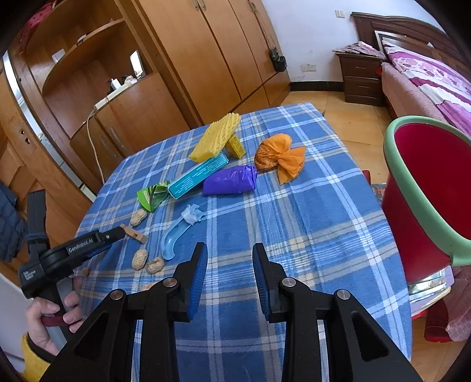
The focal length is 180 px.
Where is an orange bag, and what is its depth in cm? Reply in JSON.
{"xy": [273, 151], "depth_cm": 22.4}
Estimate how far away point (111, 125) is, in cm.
60.7
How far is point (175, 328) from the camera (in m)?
0.139
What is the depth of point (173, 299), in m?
0.071
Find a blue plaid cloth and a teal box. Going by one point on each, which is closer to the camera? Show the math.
Blue plaid cloth: pixel (321, 224), depth: about 16.1 cm
Teal box: pixel (197, 174), depth: about 23.6 cm
Depths: 16.1 < 23.6
Closer: blue plaid cloth
